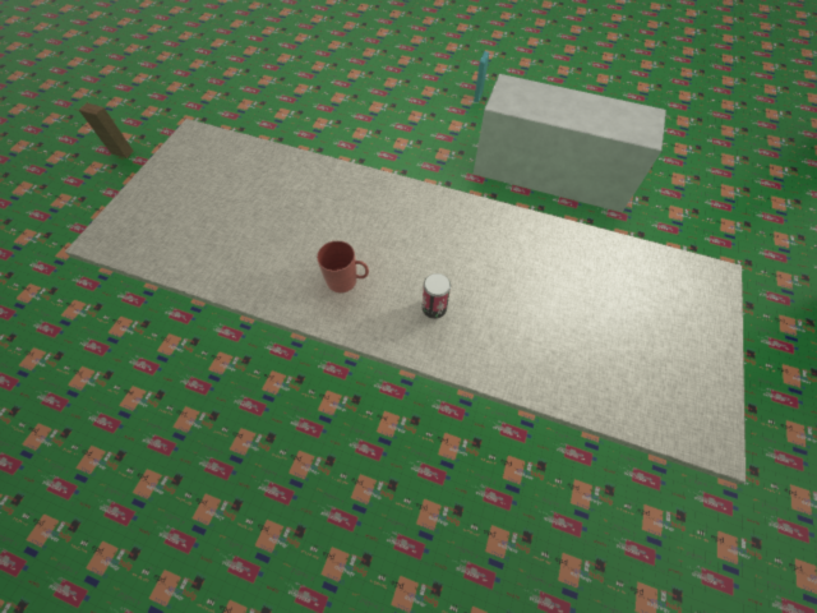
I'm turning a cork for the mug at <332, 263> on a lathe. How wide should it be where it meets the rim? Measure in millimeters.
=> 90 mm
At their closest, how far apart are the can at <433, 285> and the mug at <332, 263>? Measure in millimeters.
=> 154 mm
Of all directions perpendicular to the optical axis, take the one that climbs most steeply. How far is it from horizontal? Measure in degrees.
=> 29 degrees
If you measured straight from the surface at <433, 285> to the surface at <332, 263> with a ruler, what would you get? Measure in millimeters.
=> 307 mm
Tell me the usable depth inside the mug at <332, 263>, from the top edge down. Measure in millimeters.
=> 108 mm
